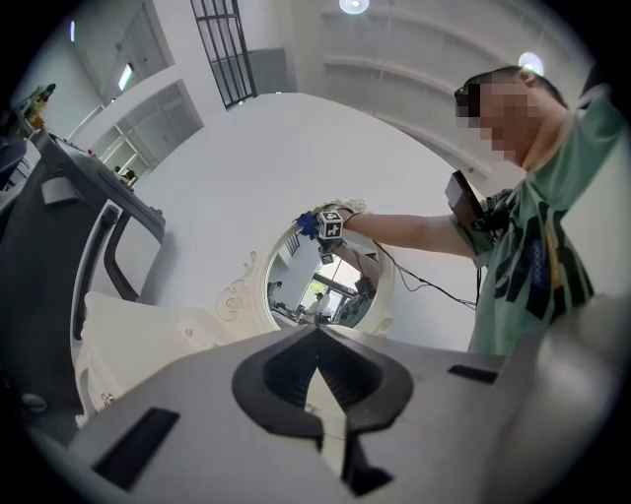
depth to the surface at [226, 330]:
487mm
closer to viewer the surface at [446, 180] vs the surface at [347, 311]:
The surface at [347, 311]
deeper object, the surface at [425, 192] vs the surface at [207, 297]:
The surface at [425, 192]
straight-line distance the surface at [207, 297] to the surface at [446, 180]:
1653mm
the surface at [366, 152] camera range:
930mm
